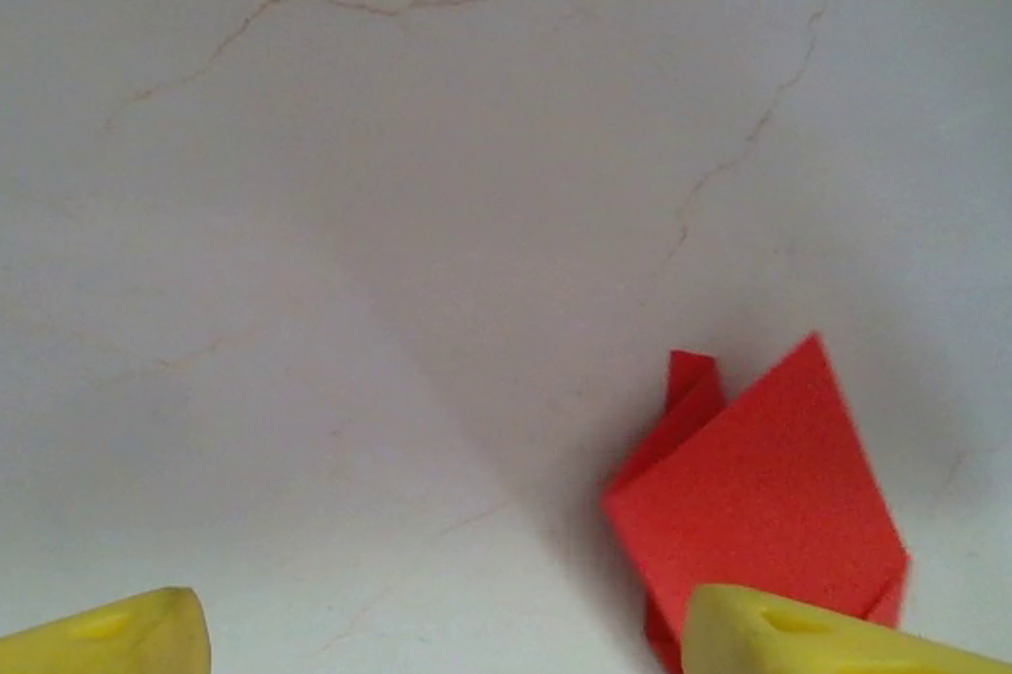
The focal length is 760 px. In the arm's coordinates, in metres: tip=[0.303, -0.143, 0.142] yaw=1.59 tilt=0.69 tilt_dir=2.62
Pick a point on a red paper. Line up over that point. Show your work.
Red paper: at (759, 500)
Spot straight below the gripper: (265, 526)
Gap right in the picture ≈ 0.164 m
Gap up in the picture ≈ 0.003 m
Picture right, in the arm's axes = (cos(yaw), sin(yaw)) = (cos(1.59), sin(1.59)) = (-0.019, 1.000)
Picture up, in the arm's axes = (-sin(yaw), cos(yaw)) = (-1.000, -0.019)
Move = gap right · picture right + gap up · picture up = 0.164 · (-0.019, 1.000) + 0.003 · (-1.000, -0.019) = (-0.006, 0.164) m
Goal = tip + move = (0.303, -0.143) + (-0.006, 0.164) = (0.297, 0.021) m
Length of the move = √((-0.006)² + 0.164²) = 0.164 m
Lined up before moving (within 0.02 m)? 0.164 ≥ 0.02, so no
